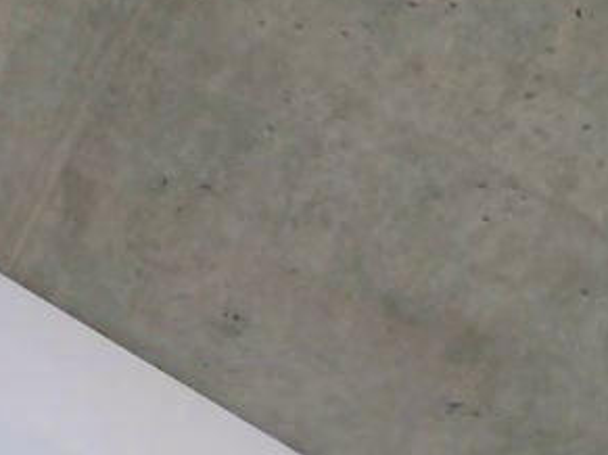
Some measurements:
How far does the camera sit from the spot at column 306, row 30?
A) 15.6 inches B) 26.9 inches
B) 26.9 inches
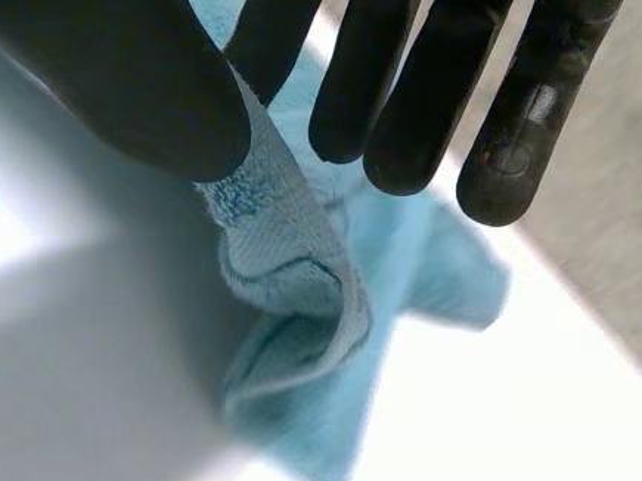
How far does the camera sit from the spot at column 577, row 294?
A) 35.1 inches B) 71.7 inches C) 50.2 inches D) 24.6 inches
D) 24.6 inches
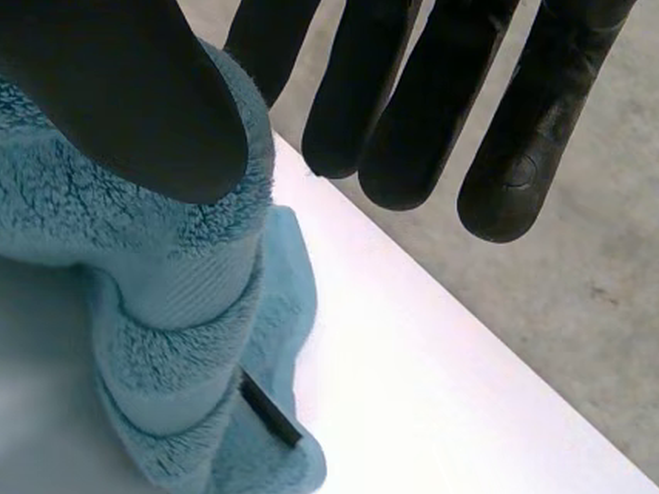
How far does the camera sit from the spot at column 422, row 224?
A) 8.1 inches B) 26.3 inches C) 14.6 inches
B) 26.3 inches
